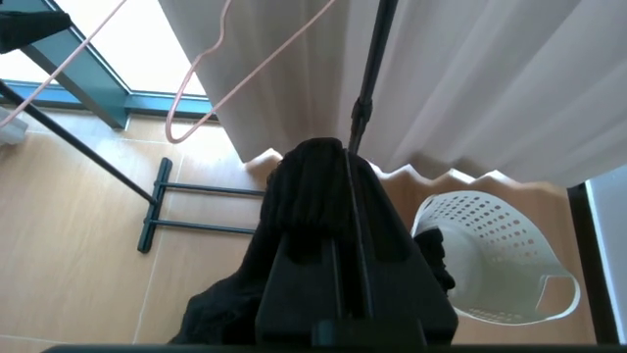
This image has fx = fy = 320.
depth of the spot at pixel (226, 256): 1.26 metres
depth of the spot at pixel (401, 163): 1.31 metres
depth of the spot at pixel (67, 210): 1.31 metres
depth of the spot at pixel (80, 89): 1.17 metres
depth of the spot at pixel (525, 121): 0.92 metres
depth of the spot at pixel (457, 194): 1.02 metres
